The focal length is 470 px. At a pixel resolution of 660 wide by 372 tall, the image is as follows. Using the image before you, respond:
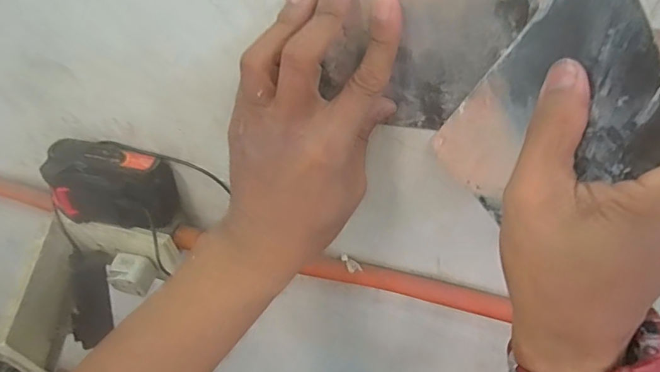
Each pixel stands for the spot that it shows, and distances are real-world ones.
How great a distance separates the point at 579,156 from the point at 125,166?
0.36 metres

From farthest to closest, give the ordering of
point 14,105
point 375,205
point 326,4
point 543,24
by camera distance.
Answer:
point 14,105 → point 375,205 → point 326,4 → point 543,24

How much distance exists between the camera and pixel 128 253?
46.5 cm

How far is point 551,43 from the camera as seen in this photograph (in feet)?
0.75

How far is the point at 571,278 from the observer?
0.20m

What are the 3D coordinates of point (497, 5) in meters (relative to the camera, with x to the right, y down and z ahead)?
(0.085, -0.091, 0.240)

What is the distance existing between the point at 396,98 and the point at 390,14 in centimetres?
6.1

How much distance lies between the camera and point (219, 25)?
31.3cm

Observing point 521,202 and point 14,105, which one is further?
point 14,105

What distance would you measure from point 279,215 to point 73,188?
0.814 feet

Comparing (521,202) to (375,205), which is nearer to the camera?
(521,202)

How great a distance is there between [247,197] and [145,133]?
181 mm

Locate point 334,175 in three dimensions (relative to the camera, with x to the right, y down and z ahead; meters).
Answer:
(0.002, -0.006, 0.279)

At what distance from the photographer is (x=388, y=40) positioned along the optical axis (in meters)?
0.26

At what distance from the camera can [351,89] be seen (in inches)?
10.64

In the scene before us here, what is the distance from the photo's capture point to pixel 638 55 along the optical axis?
18.5 cm

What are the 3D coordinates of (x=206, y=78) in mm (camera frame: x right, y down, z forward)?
(-92, -80, 351)

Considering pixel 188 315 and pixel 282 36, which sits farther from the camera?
pixel 188 315

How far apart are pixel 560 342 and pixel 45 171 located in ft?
1.43

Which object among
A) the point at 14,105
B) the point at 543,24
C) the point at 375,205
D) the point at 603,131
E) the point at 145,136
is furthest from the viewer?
the point at 14,105

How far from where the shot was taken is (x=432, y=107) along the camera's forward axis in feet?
0.97

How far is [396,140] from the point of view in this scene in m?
0.32

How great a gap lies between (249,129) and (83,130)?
0.25 meters
